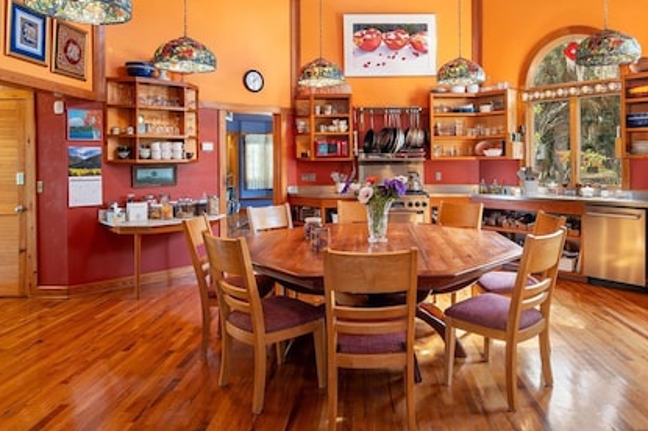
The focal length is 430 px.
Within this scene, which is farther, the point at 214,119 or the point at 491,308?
the point at 214,119

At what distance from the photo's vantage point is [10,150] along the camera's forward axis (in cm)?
485

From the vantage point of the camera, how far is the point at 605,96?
4788 millimetres

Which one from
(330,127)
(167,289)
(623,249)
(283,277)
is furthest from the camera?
(330,127)

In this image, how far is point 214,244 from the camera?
2587mm

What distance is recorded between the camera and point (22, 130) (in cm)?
480

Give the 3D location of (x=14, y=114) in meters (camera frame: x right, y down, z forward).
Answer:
(-3.22, -1.09, 4.80)

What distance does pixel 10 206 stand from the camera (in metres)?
4.89

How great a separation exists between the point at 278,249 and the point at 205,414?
1001mm

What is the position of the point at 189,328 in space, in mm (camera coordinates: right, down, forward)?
(-1111, 932, 3918)

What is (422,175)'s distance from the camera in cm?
616

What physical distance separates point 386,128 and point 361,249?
3.54 meters

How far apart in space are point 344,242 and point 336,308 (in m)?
0.90

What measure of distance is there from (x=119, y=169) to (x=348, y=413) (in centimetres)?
382

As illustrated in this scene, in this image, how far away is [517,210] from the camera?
17.1 feet

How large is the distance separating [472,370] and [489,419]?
56cm

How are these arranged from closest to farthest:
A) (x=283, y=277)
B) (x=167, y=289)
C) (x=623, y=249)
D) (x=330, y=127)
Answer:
(x=283, y=277)
(x=623, y=249)
(x=167, y=289)
(x=330, y=127)

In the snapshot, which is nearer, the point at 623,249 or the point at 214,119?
the point at 623,249

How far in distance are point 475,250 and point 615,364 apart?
1.30 metres

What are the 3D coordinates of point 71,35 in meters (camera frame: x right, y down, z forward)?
(-2.51, -1.83, 4.43)

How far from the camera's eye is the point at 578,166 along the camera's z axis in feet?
16.9

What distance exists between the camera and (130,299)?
4.81 meters

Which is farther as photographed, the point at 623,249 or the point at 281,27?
the point at 281,27
